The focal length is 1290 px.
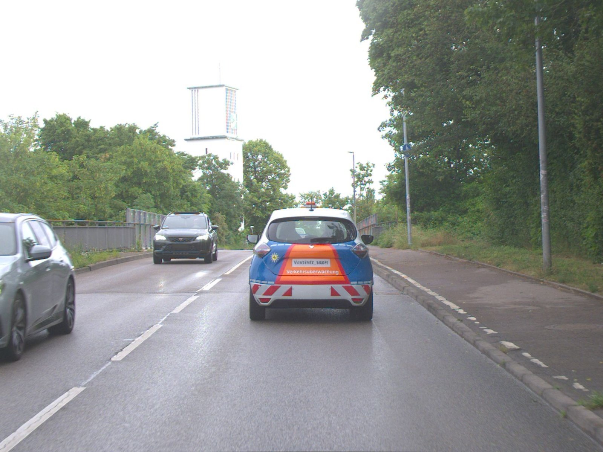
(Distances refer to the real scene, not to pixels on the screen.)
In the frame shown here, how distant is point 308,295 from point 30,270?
417 centimetres

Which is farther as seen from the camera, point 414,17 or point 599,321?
point 414,17

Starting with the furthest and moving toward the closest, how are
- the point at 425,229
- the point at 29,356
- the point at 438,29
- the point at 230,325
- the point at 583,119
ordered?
the point at 425,229
the point at 438,29
the point at 583,119
the point at 230,325
the point at 29,356

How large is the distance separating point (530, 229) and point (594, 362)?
974 inches

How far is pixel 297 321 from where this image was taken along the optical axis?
16.6 m

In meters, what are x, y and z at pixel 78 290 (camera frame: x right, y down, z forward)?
(-2.73, 0.78, 15.84)

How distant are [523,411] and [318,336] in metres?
5.95

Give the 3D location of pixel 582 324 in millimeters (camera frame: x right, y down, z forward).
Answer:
(3445, 1204, 15785)

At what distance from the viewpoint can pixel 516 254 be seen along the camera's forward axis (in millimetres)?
33119

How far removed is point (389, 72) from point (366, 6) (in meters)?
3.84

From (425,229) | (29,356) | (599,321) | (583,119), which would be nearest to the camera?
(29,356)

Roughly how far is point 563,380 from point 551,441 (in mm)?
2485

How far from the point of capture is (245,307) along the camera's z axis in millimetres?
20133

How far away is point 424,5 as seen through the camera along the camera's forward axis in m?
39.2

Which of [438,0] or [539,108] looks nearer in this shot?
[539,108]

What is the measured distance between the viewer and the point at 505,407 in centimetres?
1014

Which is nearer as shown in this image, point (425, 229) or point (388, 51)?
point (388, 51)

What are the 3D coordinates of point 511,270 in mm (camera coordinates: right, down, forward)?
(4596, 958, 28169)

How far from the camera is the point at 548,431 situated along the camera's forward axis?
353 inches

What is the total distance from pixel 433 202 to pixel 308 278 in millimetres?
48330

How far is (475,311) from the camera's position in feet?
60.0

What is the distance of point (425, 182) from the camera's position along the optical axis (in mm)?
64516

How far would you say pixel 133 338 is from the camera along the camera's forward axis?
15413mm
